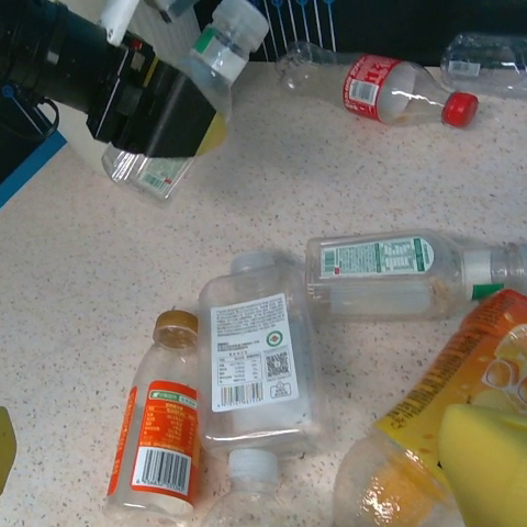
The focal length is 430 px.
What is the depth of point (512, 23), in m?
0.43
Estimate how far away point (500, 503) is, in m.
0.07
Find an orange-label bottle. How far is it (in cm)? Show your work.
Pixel: (166, 469)
Opposite edges: (162, 493), (181, 384)
Apparent size = √((181 - 162)² + (493 - 384)²) = 111 px
True size ≈ 7.2 cm
Distance = focal length × true size / apparent size = 430 × 7.2 / 111 = 27.9 cm
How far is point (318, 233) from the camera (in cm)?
41.6
